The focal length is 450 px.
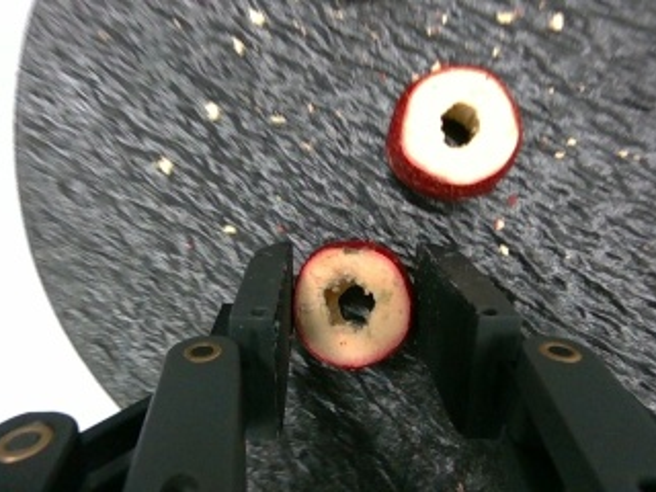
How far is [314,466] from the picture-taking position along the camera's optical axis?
113 mm

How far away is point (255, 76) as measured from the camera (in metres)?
0.13

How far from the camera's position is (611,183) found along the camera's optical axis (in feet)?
0.36

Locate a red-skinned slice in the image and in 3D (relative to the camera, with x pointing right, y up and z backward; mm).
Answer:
(353, 304), at (5, -12, -93)

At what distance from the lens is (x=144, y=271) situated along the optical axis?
128 mm

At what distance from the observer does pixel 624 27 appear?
0.11m

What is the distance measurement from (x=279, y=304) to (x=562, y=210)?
78 mm

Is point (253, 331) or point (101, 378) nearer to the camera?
point (253, 331)

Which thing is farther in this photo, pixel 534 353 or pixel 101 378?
pixel 101 378

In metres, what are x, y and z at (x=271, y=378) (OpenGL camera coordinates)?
(-0.009, -0.021, -0.070)

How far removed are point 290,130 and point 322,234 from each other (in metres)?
0.03

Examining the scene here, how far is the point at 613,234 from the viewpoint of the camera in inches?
4.25

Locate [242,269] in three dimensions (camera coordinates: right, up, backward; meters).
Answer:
(-0.024, -0.007, -0.127)

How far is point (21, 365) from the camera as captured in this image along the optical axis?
0.15 metres

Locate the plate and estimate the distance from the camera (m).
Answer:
(150, 165), 0.131 m

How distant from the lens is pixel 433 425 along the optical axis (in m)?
0.11

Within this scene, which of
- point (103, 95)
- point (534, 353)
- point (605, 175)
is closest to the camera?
point (534, 353)

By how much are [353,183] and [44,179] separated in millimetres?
90

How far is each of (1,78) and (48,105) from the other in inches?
1.94
